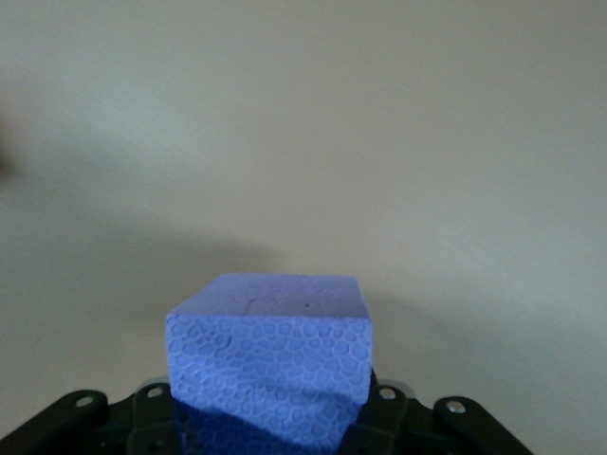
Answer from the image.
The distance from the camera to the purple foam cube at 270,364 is 10.8 cm.
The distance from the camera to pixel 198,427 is 11.1 cm.
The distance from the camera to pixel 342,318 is 10.8 cm.
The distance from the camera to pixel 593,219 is 24.1 cm.
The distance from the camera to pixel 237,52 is 22.8 cm.
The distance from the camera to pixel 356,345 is 10.8 cm.
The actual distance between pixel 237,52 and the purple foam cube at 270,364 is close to 19.6 cm.
